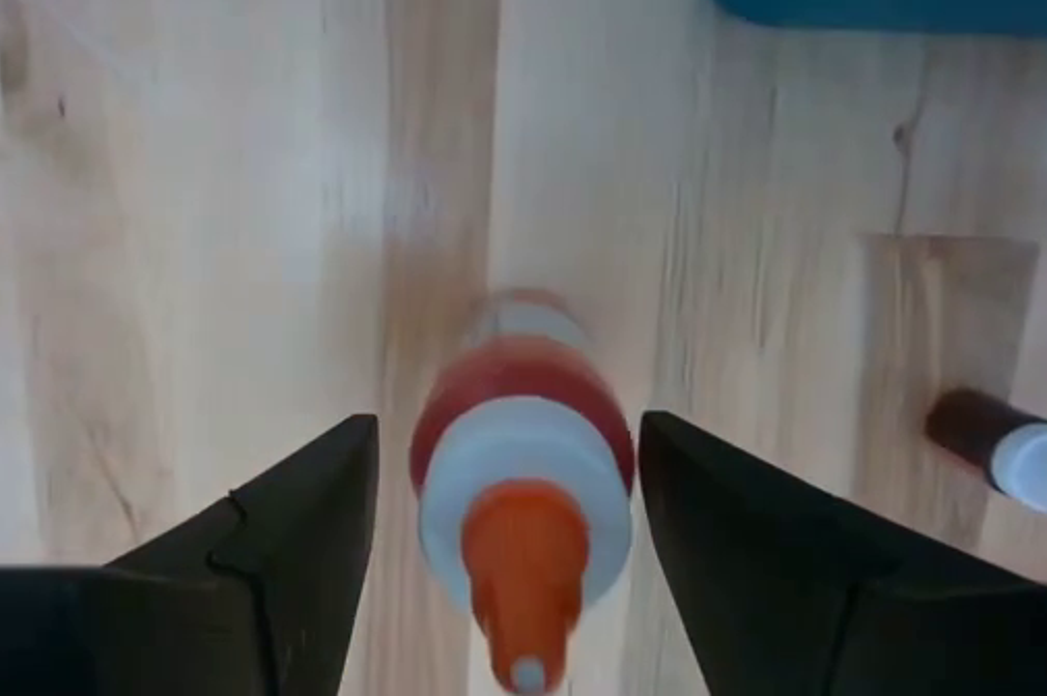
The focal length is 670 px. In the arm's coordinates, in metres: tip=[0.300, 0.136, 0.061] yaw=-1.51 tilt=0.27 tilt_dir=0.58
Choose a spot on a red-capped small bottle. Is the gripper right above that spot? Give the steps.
Red-capped small bottle: at (523, 460)
Where the gripper would land: (515, 446)
Error right in the picture ≈ 0.002 m
Error up in the picture ≈ 0.006 m, after correcting for the viewing angle (in raw pixels, the point is below the landing spot)
Picture right, in the arm's axes = (cos(yaw), sin(yaw)) = (cos(-1.51), sin(-1.51)) = (0.061, -0.998)
Picture up, in the arm's axes = (-sin(yaw), cos(yaw)) = (0.998, 0.061)
Move = error right * picture right + error up * picture up = 0.002 * (0.061, -0.998) + 0.006 * (0.998, 0.061) = (0.006, -0.002) m
New position = tip + move = (0.300, 0.136) + (0.006, -0.002) = (0.306, 0.134) m
Distance to move = sqrt(0.006^2 + (-0.002)^2) = 0.006 m
Lined up (within 0.02 m)? 0.006 < 0.02, so yes
